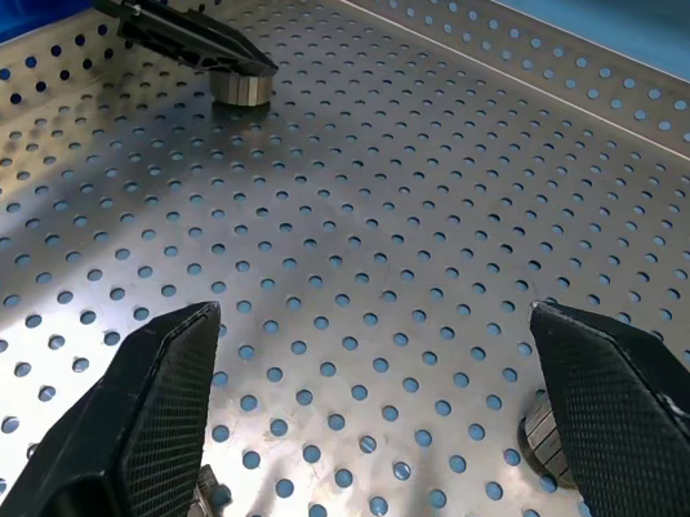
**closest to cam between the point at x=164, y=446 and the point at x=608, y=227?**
point at x=164, y=446

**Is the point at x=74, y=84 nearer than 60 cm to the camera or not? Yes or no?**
yes

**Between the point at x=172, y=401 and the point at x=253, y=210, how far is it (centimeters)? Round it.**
18

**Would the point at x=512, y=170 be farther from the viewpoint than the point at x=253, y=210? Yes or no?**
yes

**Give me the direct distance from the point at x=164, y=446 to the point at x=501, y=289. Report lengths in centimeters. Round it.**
20

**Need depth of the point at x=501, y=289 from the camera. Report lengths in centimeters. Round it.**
24

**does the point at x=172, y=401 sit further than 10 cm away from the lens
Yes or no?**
no

